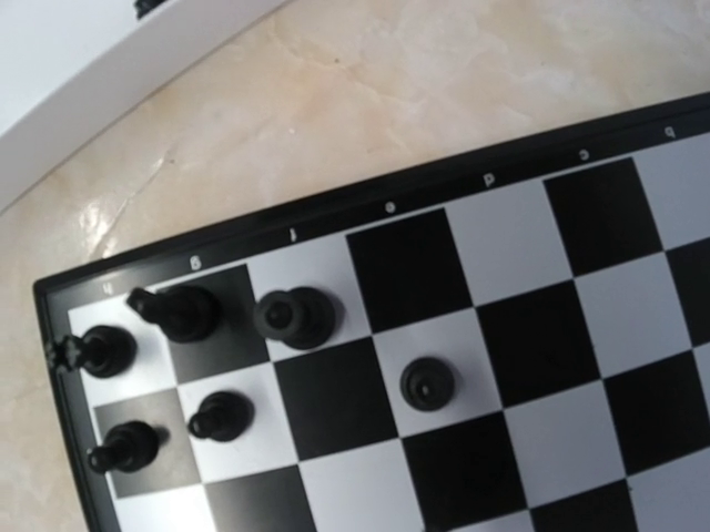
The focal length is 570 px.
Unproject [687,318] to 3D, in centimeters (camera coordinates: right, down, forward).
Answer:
(10.5, 1.6, 15.9)

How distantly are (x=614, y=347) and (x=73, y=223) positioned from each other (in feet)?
0.63

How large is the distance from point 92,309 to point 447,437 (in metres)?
0.12

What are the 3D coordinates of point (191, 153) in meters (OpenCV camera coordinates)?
(-0.057, -0.041, 0.197)

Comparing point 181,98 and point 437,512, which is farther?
point 181,98

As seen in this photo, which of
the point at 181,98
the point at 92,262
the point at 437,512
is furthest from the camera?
the point at 181,98

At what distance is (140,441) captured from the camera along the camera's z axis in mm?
164

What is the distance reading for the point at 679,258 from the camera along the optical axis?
162mm

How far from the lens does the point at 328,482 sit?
16.3 centimetres

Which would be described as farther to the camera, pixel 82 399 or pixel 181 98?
pixel 181 98

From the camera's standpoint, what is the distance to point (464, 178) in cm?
17.1

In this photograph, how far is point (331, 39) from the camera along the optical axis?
0.20 m

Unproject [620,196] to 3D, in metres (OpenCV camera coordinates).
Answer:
(0.084, -0.022, 0.166)

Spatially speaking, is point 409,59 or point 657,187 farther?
point 409,59

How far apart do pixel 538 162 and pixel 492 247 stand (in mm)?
31

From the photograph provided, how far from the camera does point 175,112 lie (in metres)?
0.20

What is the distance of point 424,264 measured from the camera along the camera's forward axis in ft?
0.55

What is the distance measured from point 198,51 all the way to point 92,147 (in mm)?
54

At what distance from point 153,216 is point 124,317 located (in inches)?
1.57

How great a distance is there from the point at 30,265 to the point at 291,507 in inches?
5.18

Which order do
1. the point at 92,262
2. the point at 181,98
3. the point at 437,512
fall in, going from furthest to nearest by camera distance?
the point at 181,98
the point at 92,262
the point at 437,512

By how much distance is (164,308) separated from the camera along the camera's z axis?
0.490 ft

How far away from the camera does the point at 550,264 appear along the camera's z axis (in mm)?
165
